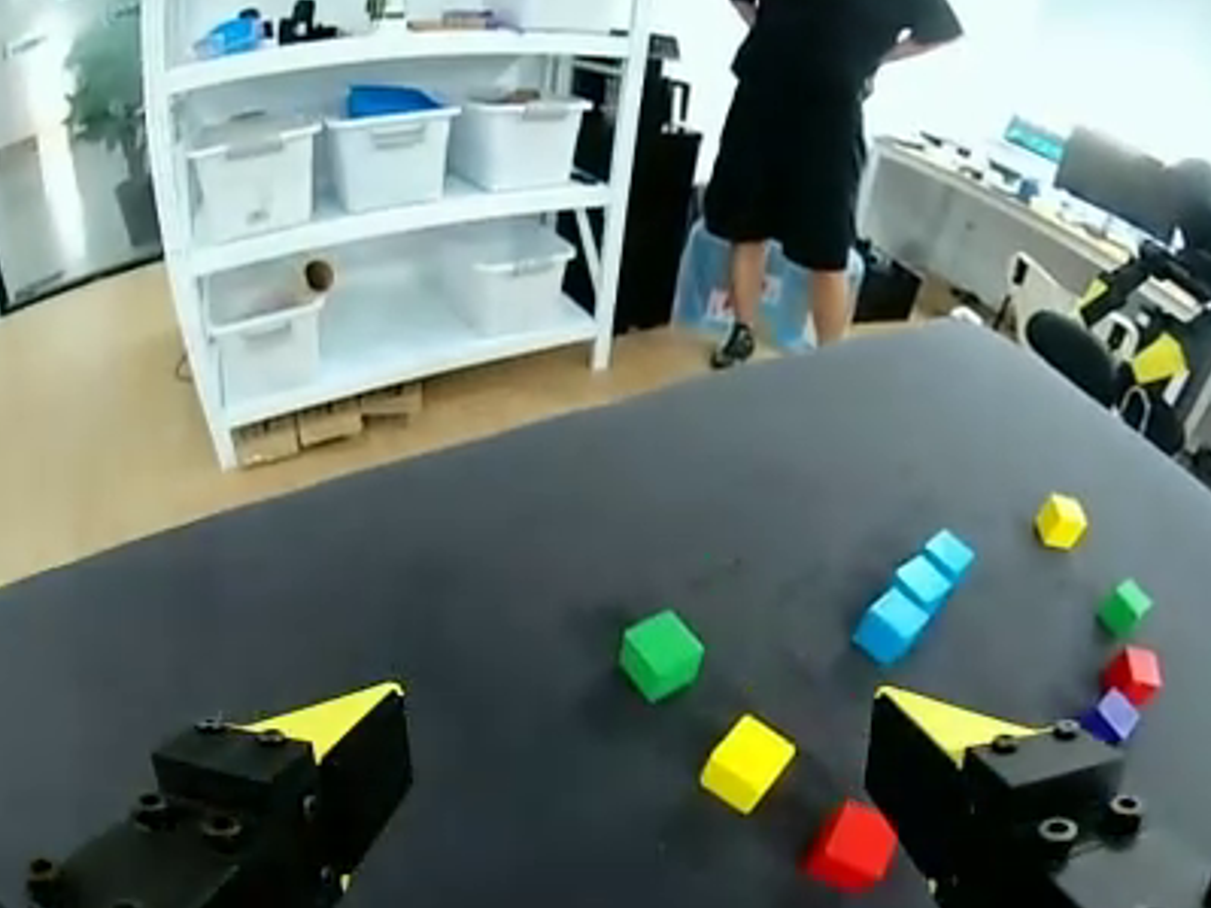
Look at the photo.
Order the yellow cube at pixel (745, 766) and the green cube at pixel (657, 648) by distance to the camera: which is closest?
yellow cube
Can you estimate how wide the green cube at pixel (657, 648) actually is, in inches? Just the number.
1.5
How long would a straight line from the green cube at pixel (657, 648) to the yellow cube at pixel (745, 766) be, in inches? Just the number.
3.0
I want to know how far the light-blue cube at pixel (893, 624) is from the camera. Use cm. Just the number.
33.2
